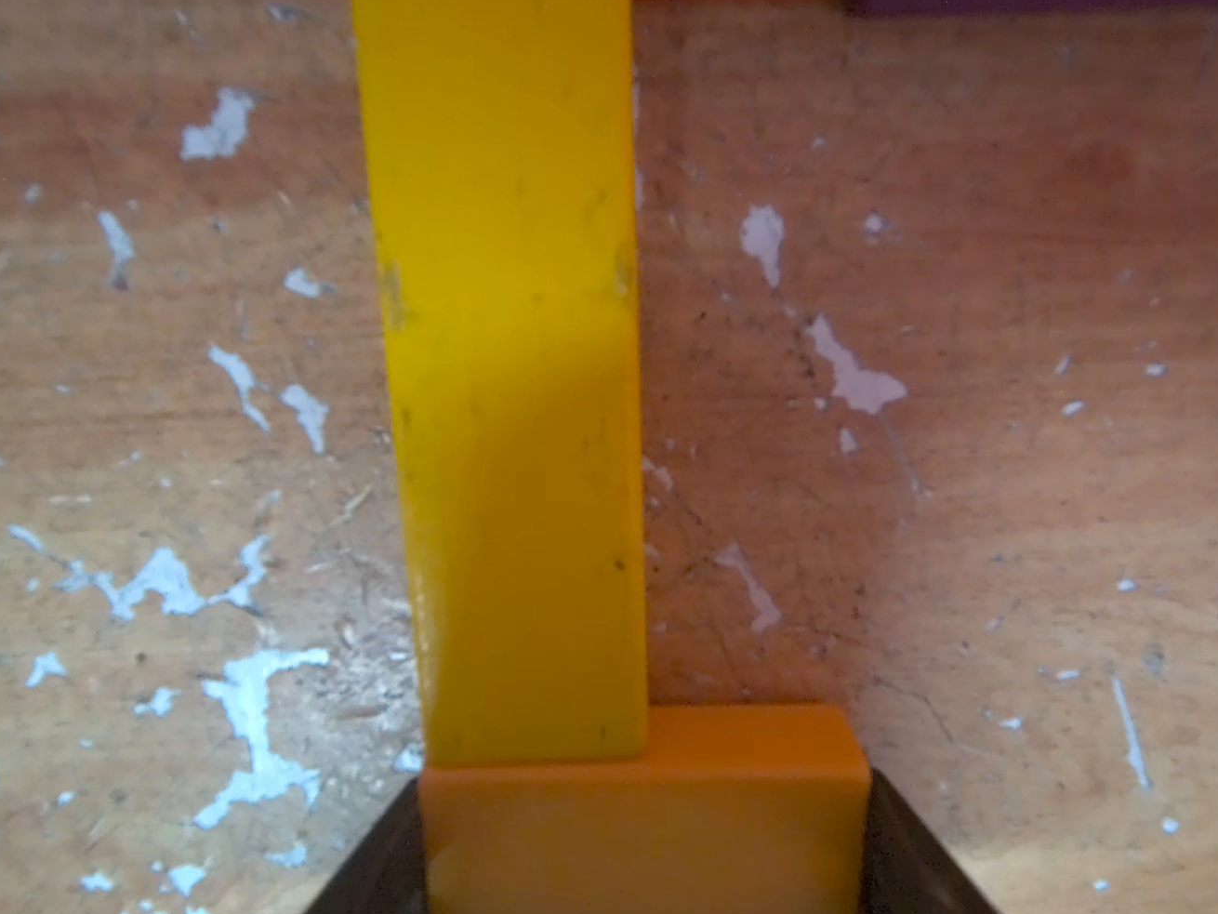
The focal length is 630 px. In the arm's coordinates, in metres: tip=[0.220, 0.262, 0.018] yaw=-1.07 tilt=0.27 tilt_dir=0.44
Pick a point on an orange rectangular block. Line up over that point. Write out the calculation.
Orange rectangular block: pixel (698, 845)
Going straight down, the gripper lands at: (650, 808)
Error right in the image ≈ 0.006 m
Error up in the image ≈ 0.003 m
Image right, in the arm's axes = (cos(yaw), sin(yaw)) = (cos(-1.07), sin(-1.07)) = (0.480, -0.877)
Image up, in the arm's axes = (-sin(yaw), cos(yaw)) = (0.877, 0.480)
Move = error right × image right + error up × image up = 0.006 × (0.480, -0.877) + 0.003 × (0.877, 0.480) = (0.006, -0.004) m
Goal = tip + move = (0.220, 0.262) + (0.006, -0.004) = (0.226, 0.258) m
Length of the move = √(0.006² + (-0.004)²) = 0.007 m
Already lined up (within 0.02 m)? 0.007 < 0.02, so yes
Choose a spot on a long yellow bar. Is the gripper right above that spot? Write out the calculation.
Long yellow bar: pixel (488, 24)
Going straight down, the gripper lands at: (650, 808)
Error right in the image ≈ -0.018 m
Error up in the image ≈ 0.096 m
Image right, in the arm's axes = (cos(yaw), sin(yaw)) = (cos(-1.07), sin(-1.07)) = (0.480, -0.877)
Image up, in the arm's axes = (-sin(yaw), cos(yaw)) = (0.877, 0.480)
Move = error right × image right + error up × image up = -0.018 × (0.480, -0.877) + 0.096 × (0.877, 0.480) = (0.076, 0.062) m
Goal = tip + move = (0.220, 0.262) + (0.076, 0.062) = (0.296, 0.324) m
Length of the move = √(0.076² + 0.062²) = 0.098 m
Lined up (within 0.02 m)? 0.098 ≥ 0.02, so no
